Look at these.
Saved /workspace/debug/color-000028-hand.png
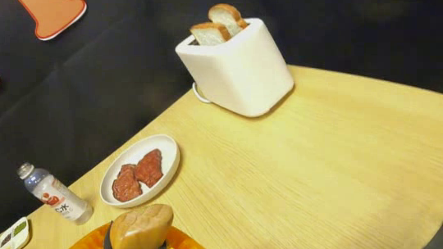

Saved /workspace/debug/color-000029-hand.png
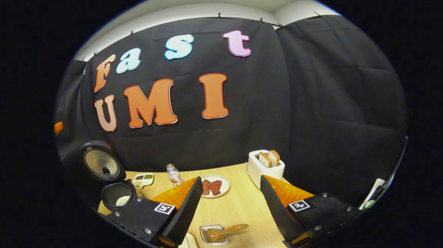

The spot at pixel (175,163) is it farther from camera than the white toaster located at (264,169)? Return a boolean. True
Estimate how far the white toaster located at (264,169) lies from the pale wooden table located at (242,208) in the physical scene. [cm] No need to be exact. 22 centimeters
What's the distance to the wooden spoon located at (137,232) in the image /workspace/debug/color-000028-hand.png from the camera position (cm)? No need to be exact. 10 centimeters
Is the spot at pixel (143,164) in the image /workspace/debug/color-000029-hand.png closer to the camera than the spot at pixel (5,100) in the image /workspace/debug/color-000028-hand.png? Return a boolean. False
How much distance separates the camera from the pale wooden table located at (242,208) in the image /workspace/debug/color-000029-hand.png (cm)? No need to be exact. 38 centimeters
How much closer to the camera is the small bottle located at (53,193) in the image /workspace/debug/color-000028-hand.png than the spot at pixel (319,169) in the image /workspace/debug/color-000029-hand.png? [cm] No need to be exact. 12 centimeters
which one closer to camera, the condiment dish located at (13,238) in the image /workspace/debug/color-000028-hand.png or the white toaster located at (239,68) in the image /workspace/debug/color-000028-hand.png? The white toaster
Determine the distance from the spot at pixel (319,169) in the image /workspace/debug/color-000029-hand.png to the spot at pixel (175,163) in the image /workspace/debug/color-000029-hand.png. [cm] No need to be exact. 101 centimeters
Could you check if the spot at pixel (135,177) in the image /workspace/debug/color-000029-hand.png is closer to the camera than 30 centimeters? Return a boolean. False
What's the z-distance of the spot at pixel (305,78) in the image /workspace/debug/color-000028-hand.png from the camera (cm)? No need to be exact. 51 centimeters
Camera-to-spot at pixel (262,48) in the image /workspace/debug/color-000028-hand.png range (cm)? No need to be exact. 43 centimeters
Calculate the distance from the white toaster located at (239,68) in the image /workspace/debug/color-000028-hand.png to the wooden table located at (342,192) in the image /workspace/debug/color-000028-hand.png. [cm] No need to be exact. 26 centimeters
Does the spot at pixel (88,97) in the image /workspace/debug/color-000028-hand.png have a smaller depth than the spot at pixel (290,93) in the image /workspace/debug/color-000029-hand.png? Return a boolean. True
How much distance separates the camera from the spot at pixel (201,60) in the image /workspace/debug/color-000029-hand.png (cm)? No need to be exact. 64 centimeters
